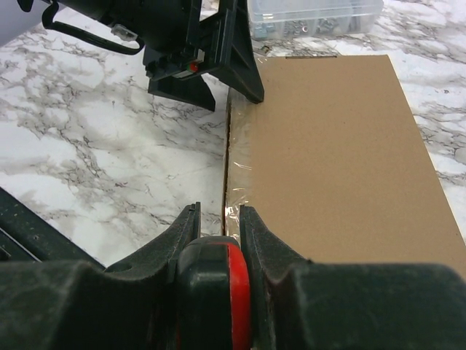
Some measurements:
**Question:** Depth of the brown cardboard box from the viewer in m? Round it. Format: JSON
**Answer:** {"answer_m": 0.26}

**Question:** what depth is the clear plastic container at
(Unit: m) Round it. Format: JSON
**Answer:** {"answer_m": 0.43}

